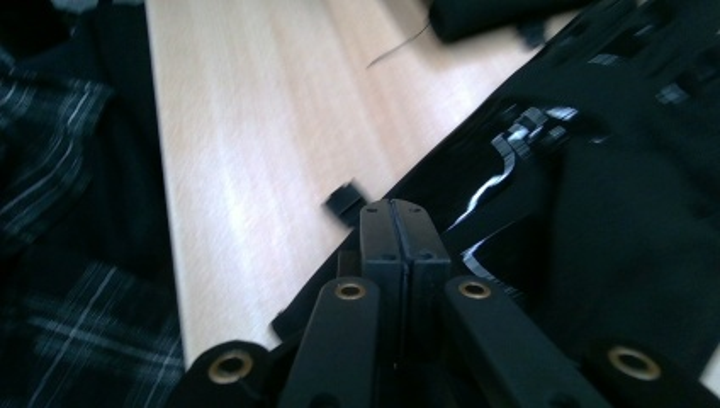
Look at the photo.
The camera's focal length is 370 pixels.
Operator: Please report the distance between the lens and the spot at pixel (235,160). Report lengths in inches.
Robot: Roughly 5.6 in.
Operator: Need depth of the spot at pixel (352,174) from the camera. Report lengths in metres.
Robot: Approximately 0.136 m.
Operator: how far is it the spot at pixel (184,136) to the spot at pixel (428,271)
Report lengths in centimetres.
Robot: Straight line: 11.9 cm.
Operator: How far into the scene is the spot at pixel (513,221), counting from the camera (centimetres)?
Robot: I'd say 10.5 cm.
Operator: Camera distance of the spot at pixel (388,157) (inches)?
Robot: Roughly 5.4 in.
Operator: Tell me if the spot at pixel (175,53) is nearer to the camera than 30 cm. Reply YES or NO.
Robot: YES
